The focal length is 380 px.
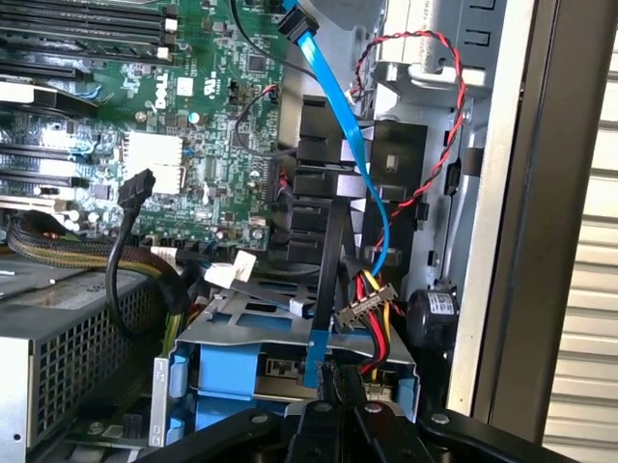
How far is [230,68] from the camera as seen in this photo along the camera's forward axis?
0.289 metres

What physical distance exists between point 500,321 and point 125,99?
0.295 metres

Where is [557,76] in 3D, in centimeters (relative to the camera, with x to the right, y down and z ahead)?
(9.6, -6.2, 14.5)

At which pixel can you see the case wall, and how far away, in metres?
(512, 212), 0.151 metres

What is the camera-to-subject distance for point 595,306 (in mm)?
332

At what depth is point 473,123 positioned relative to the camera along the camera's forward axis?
0.614 feet

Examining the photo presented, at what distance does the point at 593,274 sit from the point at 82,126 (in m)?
0.443

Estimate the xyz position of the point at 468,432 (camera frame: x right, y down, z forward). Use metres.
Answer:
(0.037, 0.046, 0.087)

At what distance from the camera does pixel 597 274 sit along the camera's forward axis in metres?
0.329

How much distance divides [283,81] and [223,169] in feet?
0.269

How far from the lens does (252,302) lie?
242 mm

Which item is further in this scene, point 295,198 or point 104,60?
point 104,60

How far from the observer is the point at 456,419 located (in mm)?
94

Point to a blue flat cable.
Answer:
(345, 122)

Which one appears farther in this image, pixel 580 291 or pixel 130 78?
pixel 580 291

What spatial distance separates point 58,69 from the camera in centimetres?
28.4

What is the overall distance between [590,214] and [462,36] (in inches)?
8.58

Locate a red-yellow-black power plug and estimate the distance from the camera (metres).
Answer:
[372,299], 0.138 metres

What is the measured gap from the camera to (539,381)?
6.22 inches

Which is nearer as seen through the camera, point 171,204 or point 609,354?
point 171,204
